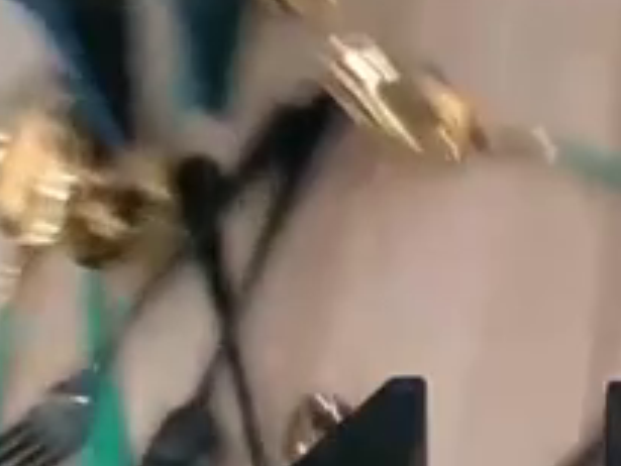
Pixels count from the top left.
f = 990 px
> please estimate depth for the spot at pixel [249, 419]
(A) 69.3 cm (B) 9.0 cm (C) 17.7 cm (D) 35.1 cm
(D)
> What's the depth of the spot at pixel [540, 198] in this frame?
(A) 37.4 cm (B) 74.2 cm (C) 18.8 cm
(A)
> Who's farther from the camera here, the spot at pixel [240, 19] or the spot at pixel [531, 140]?
(A) the spot at pixel [240, 19] (B) the spot at pixel [531, 140]
(B)
> What's the distance from my viewpoint to the spot at pixel [53, 397]?
(A) 36.5 cm (B) 17.1 cm
(A)
> Depth reading at the spot at pixel [28, 276]?
(A) 39.0 cm (B) 59.5 cm
(A)
> Camera distance of the spot at pixel [7, 186]?
(A) 58.4 cm (B) 40.0 cm (C) 124.1 cm (D) 85.1 cm
(B)
> What's the spatial distance between the spot at pixel [249, 419] and the spot at pixel [28, 276]?
(A) 7.2 cm (B) 4.9 cm (C) 10.6 cm (D) 15.4 cm
(C)
